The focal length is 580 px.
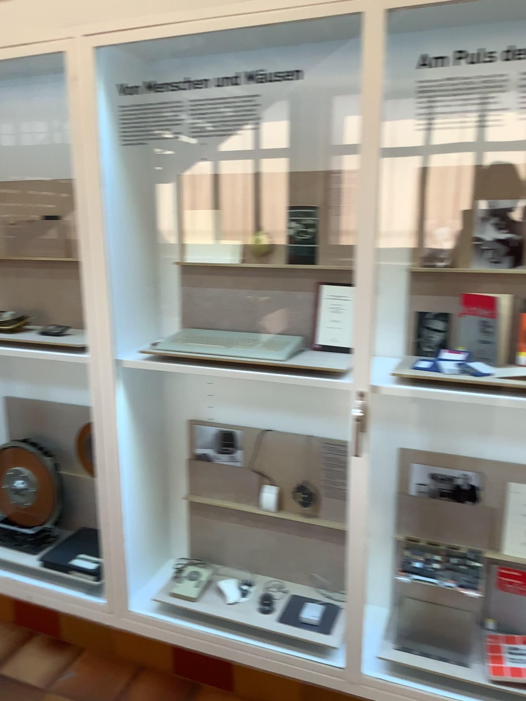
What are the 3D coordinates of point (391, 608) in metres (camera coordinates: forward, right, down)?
(2.16, 0.48, 0.99)

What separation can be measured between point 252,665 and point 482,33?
2147mm

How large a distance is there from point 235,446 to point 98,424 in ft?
1.78

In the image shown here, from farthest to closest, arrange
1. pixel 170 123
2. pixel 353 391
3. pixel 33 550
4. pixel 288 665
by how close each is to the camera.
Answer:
pixel 33 550 → pixel 170 123 → pixel 288 665 → pixel 353 391

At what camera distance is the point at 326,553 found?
2191 mm

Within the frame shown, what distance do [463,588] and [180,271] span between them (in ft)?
4.82

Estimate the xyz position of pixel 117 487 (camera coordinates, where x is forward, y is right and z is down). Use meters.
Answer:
(2.10, -0.52, 0.52)

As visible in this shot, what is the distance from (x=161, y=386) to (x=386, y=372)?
913mm

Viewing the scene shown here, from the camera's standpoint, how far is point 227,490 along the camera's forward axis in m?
2.32

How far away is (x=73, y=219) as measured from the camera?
88.5 inches

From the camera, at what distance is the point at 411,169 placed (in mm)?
1858

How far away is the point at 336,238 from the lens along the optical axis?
195cm

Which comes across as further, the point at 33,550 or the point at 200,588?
the point at 33,550

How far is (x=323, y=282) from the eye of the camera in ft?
6.53

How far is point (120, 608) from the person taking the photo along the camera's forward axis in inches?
86.1

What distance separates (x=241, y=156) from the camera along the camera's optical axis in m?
2.05

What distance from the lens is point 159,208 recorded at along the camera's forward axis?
7.09 feet

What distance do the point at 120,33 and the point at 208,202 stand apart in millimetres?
608

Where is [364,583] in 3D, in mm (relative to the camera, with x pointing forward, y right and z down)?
(1923, 339, 796)

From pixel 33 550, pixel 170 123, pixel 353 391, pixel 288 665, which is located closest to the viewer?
pixel 353 391

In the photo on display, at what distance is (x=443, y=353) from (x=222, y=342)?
2.40ft

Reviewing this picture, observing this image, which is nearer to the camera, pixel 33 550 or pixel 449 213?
pixel 449 213

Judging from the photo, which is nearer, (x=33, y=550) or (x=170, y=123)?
(x=170, y=123)
